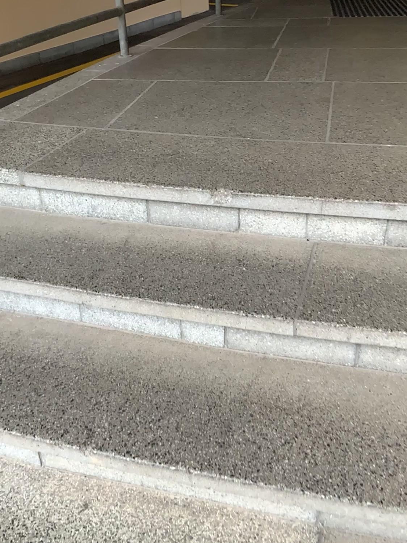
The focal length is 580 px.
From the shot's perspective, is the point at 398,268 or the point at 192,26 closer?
the point at 398,268

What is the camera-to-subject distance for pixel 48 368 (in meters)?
1.38

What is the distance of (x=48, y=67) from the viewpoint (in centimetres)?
245

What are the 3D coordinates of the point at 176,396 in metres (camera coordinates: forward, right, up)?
(1.29, -0.06, -0.27)

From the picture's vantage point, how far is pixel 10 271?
1514 mm

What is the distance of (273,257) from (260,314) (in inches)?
9.1

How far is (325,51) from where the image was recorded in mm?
2923

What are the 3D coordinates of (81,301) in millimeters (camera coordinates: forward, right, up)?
(1462, -308, -74)

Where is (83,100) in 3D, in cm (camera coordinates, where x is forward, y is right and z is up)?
(229, -48, 69)

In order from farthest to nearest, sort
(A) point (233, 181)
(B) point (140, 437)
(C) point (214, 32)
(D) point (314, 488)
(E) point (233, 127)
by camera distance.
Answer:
(C) point (214, 32), (E) point (233, 127), (A) point (233, 181), (B) point (140, 437), (D) point (314, 488)

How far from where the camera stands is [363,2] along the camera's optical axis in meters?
4.49

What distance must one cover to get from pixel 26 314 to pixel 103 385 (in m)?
0.37

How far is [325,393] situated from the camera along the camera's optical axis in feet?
4.19

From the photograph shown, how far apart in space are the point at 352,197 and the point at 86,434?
2.74 ft

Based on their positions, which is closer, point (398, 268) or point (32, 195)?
point (398, 268)

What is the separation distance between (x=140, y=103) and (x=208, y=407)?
4.54ft

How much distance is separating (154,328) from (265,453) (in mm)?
441

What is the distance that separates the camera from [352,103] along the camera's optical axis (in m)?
2.13

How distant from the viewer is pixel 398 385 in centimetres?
129

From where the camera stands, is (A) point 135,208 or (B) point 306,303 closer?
(B) point 306,303

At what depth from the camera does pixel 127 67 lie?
9.06 feet

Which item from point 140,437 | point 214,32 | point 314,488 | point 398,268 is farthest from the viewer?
point 214,32

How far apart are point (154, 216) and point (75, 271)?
30cm
